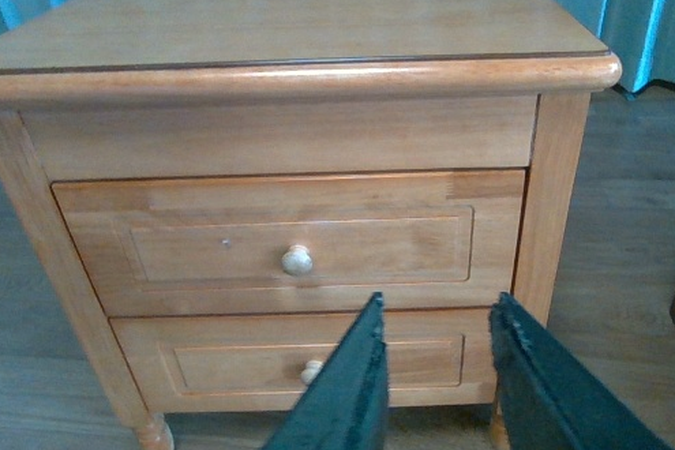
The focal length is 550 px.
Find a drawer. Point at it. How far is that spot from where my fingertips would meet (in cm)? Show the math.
Where the fingertips would meet: at (426, 305), depth ≈ 10.0 cm
Drawer: at (169, 246), depth ≈ 46.8 cm
Ahead = object depth - fingertip depth = 46.8 - 10.0 = 36.8 cm
Right of the fingertips ≈ -19.3 cm
Down from the fingertips ≈ 3.2 cm
Distance = √(ahead² + right² + down²) = √(36.8² + (-19.3)² + 3.2²) = 41.7 cm
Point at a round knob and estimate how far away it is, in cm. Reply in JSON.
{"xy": [296, 262], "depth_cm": 45.3}
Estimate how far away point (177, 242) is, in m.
0.467
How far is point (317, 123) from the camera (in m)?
0.403
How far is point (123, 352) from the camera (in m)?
0.545
